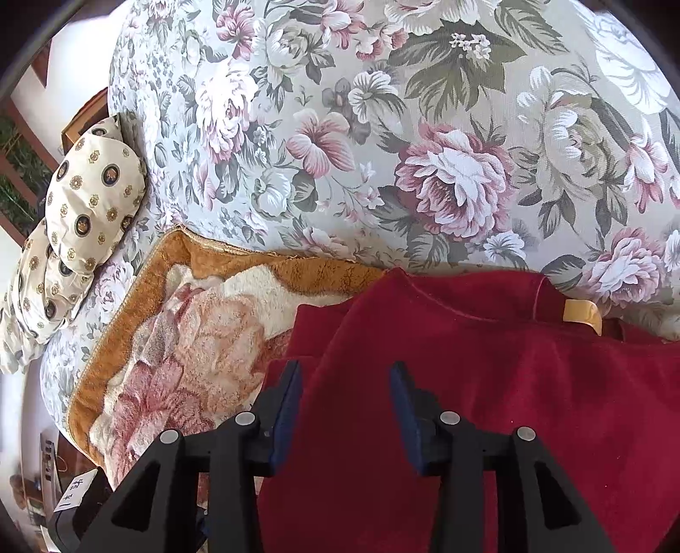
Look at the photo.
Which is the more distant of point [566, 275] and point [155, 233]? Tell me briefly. Point [155, 233] is farther.
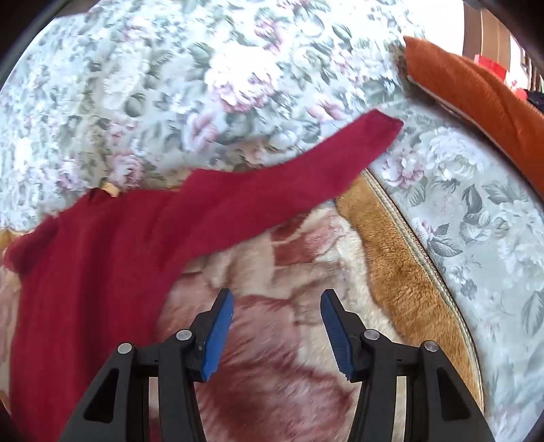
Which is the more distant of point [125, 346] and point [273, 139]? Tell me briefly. Point [273, 139] is farther.
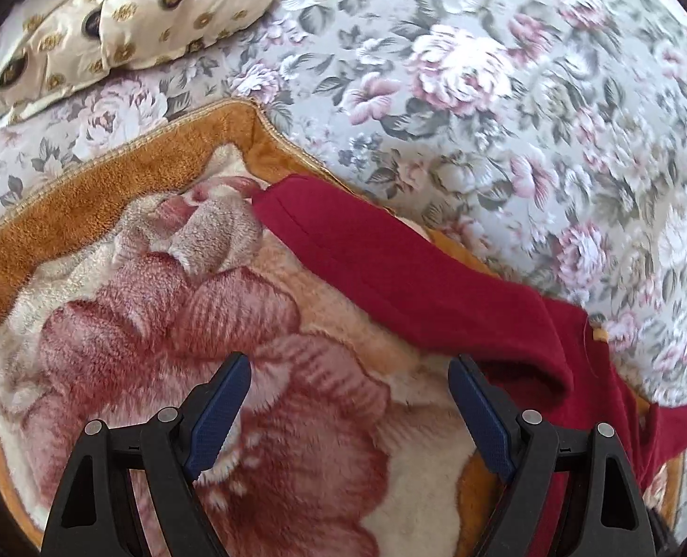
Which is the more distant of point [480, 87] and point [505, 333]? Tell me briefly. Point [480, 87] is farther.
